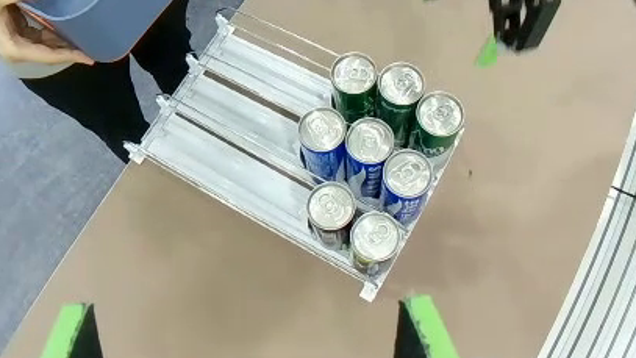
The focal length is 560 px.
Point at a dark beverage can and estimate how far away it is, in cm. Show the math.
Pixel: (332, 205)
Edge pixels: (306, 209), (351, 219)
Span in pixels = sqrt((351 - 306)^2 + (219 - 209)^2) = 46 px
Physical span ≈ 4.9 cm
Depth = focal length * physical span / span in pixels = 560 * 4.9 / 46 = 59.7 cm
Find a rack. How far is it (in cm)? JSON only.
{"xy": [224, 135], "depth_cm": 75.5}
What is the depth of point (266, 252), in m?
0.69
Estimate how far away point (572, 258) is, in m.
0.62
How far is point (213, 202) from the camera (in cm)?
73.0
